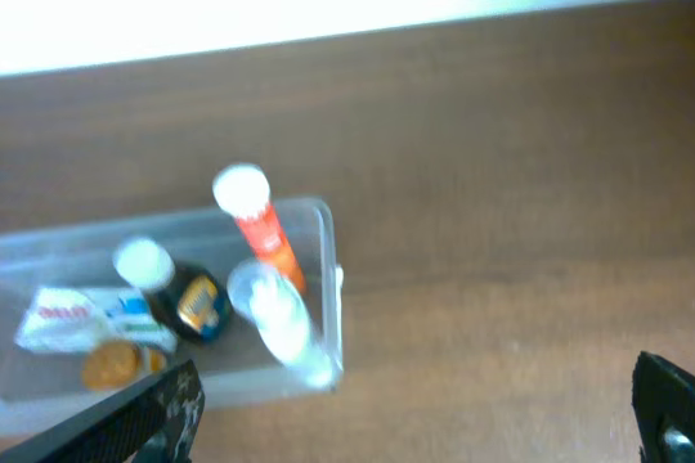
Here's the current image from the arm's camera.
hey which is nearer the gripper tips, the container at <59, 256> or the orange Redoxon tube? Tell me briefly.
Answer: Go with the orange Redoxon tube.
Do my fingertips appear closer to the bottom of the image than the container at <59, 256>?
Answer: Yes.
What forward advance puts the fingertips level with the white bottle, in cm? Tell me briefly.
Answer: Around 13.1 centimetres to go.
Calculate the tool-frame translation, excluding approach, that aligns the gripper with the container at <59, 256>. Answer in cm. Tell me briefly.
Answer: Go 28.9 centimetres to the left and 9.4 centimetres down.
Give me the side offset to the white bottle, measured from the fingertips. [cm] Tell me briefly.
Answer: That's 7.8 centimetres to the left.
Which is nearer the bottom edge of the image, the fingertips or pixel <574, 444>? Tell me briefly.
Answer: Pixel <574, 444> is nearer the bottom of the image than the fingertips.
